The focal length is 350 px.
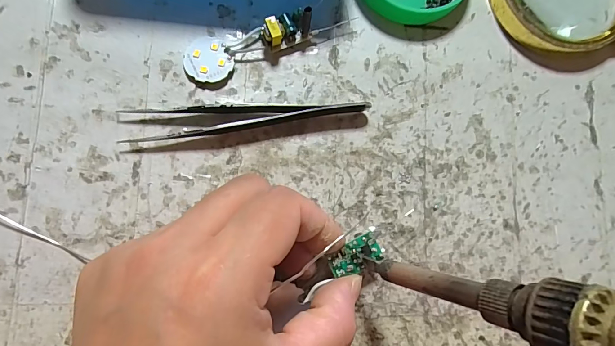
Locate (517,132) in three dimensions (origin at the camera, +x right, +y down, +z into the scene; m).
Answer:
(0.108, -0.020, 0.192)

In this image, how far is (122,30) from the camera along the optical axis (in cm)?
16.6

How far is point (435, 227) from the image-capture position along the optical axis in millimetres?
176

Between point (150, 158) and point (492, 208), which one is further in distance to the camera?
point (492, 208)

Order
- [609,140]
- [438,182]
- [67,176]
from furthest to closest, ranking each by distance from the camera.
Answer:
[609,140], [438,182], [67,176]

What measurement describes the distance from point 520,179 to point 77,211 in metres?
0.213

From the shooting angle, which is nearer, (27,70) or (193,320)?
(193,320)

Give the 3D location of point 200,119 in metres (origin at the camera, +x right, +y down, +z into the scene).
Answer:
(-0.051, -0.025, 0.165)

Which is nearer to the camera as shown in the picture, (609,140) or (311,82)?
(311,82)

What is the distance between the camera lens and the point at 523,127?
7.59 inches

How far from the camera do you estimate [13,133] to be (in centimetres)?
15.0

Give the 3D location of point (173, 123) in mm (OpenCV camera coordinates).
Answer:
(-63, -23, 164)

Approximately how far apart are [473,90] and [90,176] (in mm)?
192

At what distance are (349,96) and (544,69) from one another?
0.108m

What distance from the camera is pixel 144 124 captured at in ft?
0.530

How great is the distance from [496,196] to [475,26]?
0.299 feet

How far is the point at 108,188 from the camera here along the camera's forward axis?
0.154 metres

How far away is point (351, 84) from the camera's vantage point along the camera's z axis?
181 millimetres

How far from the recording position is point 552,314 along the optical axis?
82 mm

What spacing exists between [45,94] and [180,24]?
0.070m

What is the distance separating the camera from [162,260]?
0.101 m

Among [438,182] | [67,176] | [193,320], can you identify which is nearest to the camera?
[193,320]

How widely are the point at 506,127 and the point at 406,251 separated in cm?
8.5
